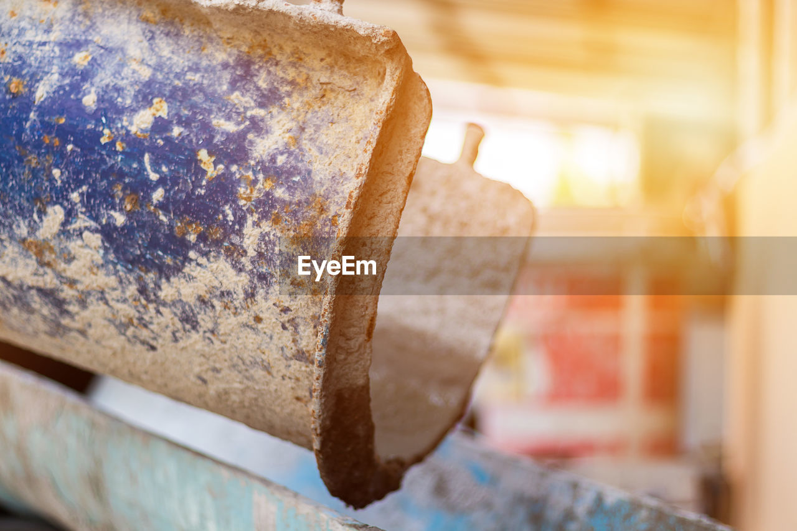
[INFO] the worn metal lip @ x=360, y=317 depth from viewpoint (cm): 63.9
